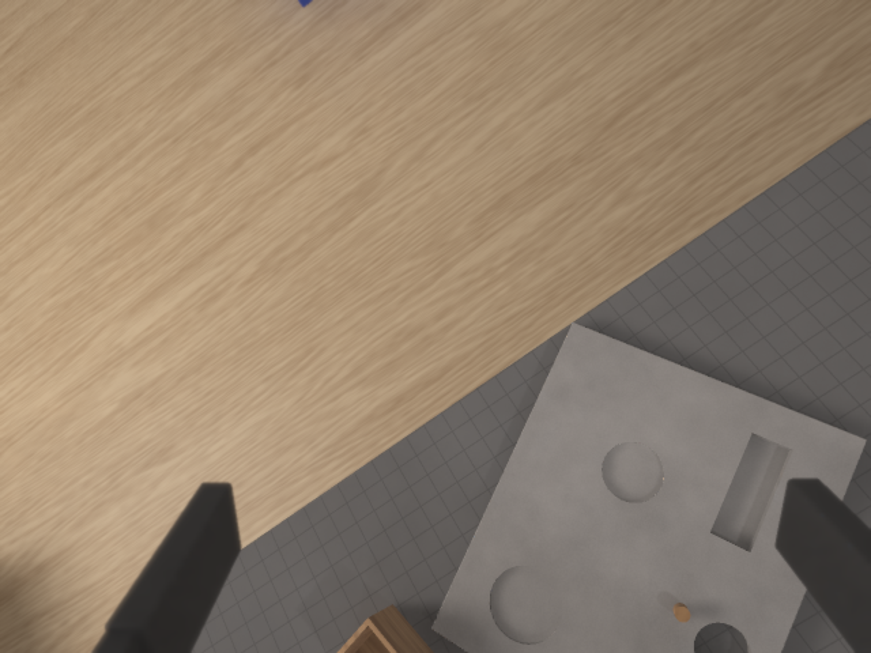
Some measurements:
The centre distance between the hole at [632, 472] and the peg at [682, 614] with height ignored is 0.076 m.
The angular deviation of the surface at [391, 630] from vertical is 0°.
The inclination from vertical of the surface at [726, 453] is 90°.
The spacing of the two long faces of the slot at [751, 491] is 0.022 m.
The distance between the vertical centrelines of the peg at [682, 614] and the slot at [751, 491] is 0.076 m.
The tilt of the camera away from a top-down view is 22°.
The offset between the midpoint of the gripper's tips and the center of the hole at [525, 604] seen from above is 0.074 m.
